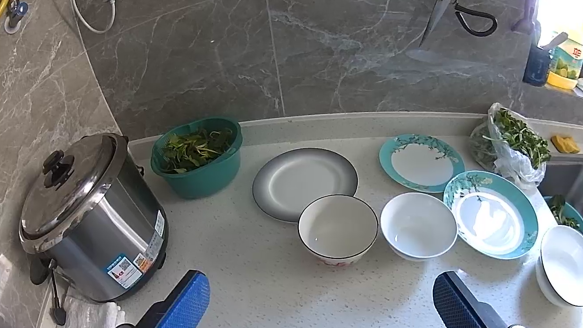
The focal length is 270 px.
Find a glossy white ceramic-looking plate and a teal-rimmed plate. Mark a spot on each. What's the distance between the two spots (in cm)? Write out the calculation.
Glossy white ceramic-looking plate: pixel (298, 177), depth ~ 54.4 cm
Teal-rimmed plate: pixel (496, 218), depth ~ 44.5 cm
Difference across the image ~ 39.6 cm
Depth difference = 54.4 - 44.5 = 9.9 cm
Straight-line distance = sqrt(difference across the image**2 + depth difference**2) = sqrt(39.6**2 + 9.9**2) = 40.8 cm
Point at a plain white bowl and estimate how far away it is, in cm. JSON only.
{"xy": [418, 225], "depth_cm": 44.5}
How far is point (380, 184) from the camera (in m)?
0.523
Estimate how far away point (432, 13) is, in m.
0.383
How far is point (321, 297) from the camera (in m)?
0.375
